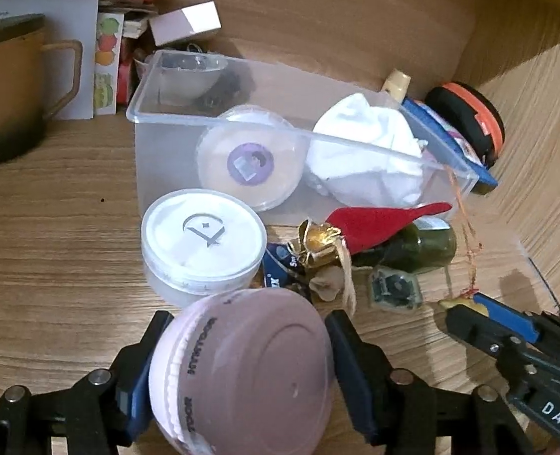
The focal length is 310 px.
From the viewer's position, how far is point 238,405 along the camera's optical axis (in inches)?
2.61

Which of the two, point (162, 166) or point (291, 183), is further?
point (291, 183)

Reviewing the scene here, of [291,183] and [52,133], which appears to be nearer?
[291,183]

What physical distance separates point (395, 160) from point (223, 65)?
7.13 inches

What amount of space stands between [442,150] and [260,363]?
0.255 meters

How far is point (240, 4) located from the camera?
315 mm

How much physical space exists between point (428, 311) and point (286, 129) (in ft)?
0.516

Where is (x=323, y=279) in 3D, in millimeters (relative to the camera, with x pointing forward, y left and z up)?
(175, -25, -30)

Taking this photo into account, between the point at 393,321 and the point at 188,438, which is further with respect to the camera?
the point at 393,321

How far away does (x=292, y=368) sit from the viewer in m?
0.085

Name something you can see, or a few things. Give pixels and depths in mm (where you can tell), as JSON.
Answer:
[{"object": "white cloth", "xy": [367, 155], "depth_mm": 182}, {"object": "pink round container", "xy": [246, 386], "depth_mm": 70}, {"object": "clear plastic bin", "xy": [151, 149]}, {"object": "white round tub", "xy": [246, 160], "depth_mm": 168}]

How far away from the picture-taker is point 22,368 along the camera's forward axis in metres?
0.091

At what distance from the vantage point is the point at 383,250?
0.189 metres

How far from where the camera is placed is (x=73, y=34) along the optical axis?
187mm

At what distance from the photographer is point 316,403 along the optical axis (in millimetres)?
90

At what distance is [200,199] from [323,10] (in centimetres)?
35.3

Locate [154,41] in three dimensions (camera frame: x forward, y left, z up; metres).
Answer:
(0.264, 0.127, 0.199)

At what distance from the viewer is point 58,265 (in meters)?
0.137
